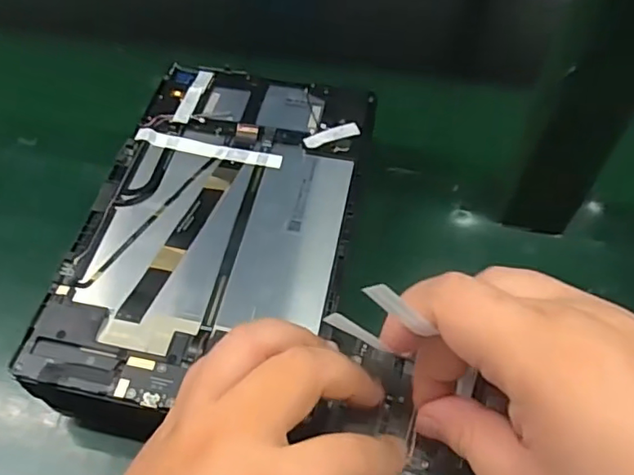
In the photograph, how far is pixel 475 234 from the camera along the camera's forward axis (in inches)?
15.01

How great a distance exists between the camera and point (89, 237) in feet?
1.029

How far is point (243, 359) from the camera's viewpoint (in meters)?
0.197

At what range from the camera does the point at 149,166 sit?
0.352 metres

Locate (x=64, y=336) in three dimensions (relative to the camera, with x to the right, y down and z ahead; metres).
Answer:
(-0.124, 0.049, 0.275)

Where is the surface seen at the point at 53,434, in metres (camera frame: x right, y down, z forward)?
(-0.142, 0.106, 0.300)

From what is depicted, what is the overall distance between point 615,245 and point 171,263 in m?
0.279

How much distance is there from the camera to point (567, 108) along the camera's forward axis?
30.1cm

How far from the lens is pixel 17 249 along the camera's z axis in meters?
0.379

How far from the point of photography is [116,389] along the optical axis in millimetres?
259

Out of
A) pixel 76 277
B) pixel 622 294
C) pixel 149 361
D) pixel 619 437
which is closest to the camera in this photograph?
pixel 619 437

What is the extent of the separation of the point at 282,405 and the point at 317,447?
17 mm

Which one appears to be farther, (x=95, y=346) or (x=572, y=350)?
(x=95, y=346)

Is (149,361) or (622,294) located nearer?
(149,361)

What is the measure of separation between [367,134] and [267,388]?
221 mm

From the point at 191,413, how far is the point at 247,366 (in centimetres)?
2.5

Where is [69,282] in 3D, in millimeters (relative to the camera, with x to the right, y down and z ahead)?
(-131, 24, 295)

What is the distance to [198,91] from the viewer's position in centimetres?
38.8

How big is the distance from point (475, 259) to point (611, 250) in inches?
3.41

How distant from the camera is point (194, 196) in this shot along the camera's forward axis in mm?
335

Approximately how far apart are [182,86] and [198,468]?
28.3cm

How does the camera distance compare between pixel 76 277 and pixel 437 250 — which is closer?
pixel 76 277

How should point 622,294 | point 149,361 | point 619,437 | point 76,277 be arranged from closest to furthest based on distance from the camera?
point 619,437
point 149,361
point 76,277
point 622,294
